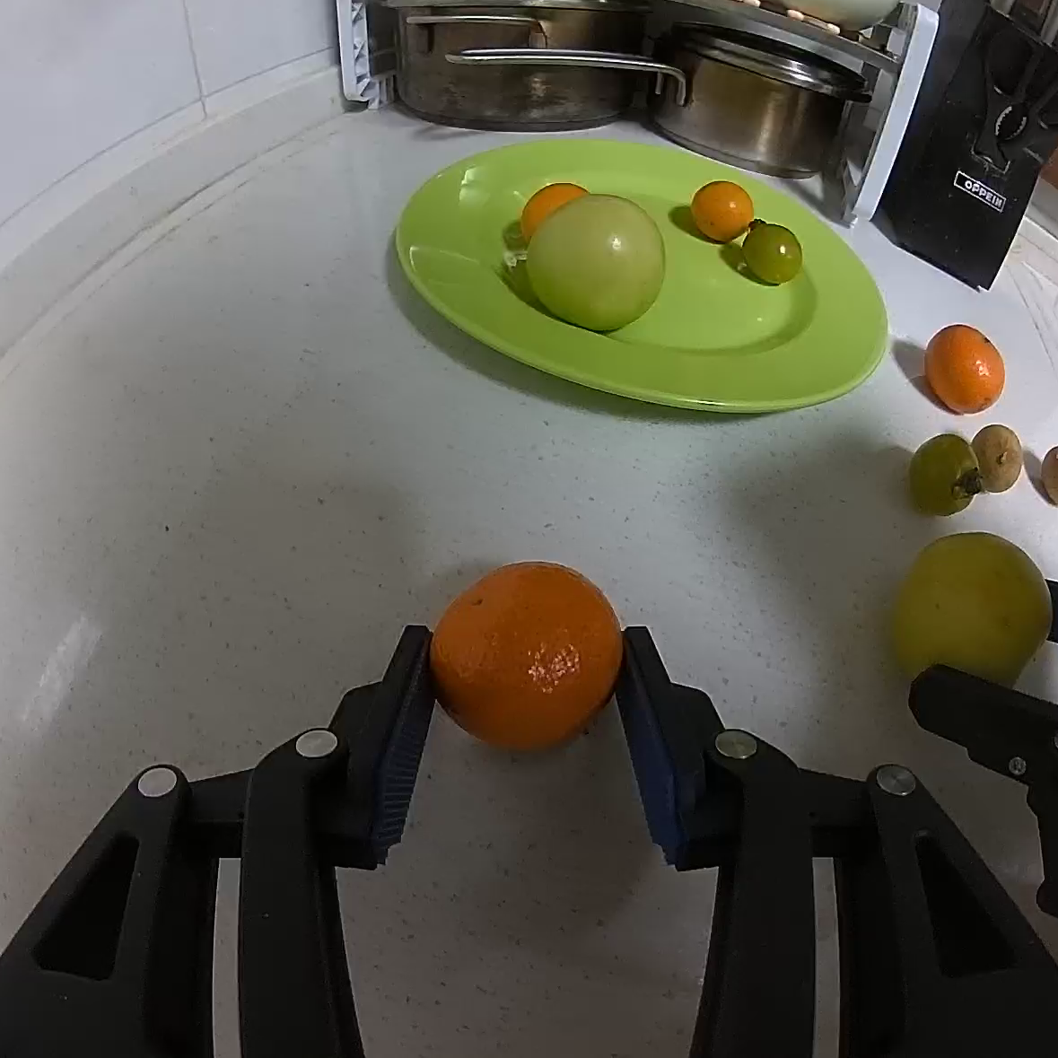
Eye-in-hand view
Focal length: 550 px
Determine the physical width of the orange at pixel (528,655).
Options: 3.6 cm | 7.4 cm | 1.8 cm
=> 3.6 cm
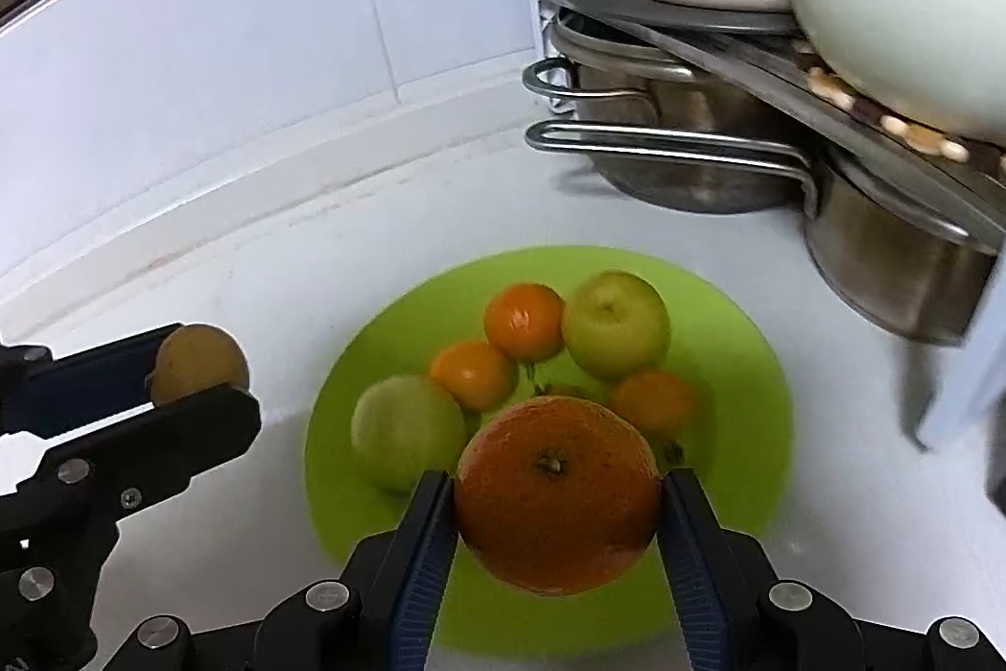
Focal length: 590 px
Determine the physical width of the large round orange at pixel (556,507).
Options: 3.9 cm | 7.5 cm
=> 3.9 cm
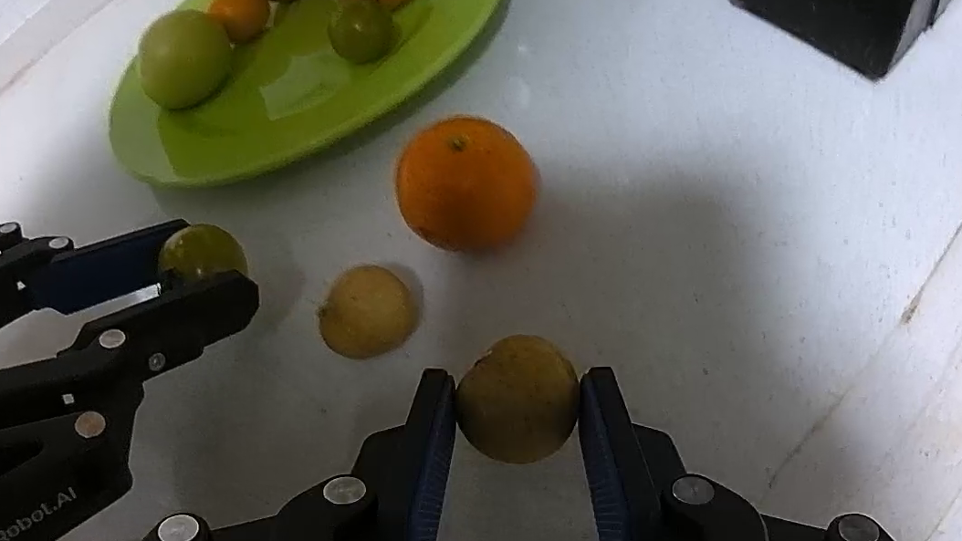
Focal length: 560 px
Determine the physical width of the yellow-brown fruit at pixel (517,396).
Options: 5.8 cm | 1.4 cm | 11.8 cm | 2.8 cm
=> 2.8 cm
